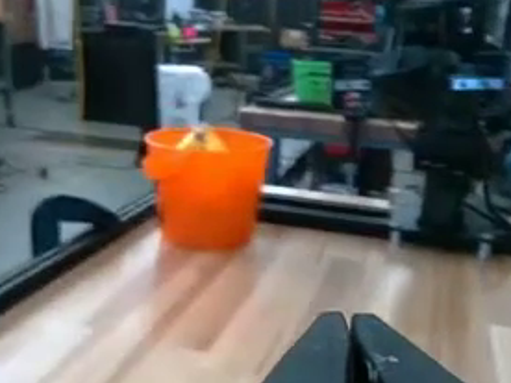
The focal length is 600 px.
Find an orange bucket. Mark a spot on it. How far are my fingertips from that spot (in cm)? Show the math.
Where the fingertips would meet: pixel (353, 344), depth ≈ 11.0 cm
Orange bucket: pixel (210, 182), depth ≈ 64.7 cm
Forward = object depth - fingertip depth = 64.7 - 11.0 = 53.7 cm
Right of the fingertips ≈ -10.5 cm
Down from the fingertips ≈ -8.1 cm
Total distance = √(forward² + right² + down²) = √(53.7² + (-10.5)² + (-8.1)²) = 55.3 cm
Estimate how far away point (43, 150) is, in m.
4.835
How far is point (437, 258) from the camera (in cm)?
70.5
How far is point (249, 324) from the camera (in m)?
0.520
